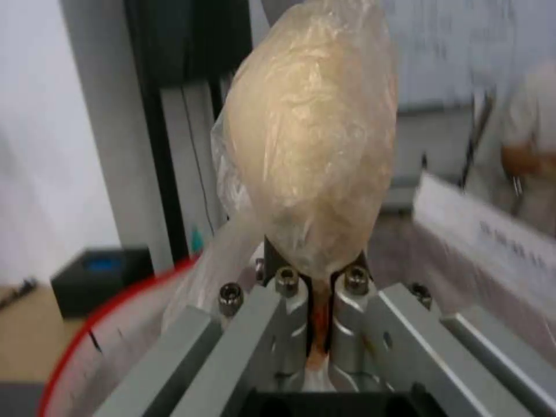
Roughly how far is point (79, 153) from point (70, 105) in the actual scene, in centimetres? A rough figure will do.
9 centimetres
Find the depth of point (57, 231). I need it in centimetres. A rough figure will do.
80 centimetres
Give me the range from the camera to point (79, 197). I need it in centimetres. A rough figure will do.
76 centimetres
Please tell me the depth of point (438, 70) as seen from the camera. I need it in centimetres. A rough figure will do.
236 centimetres
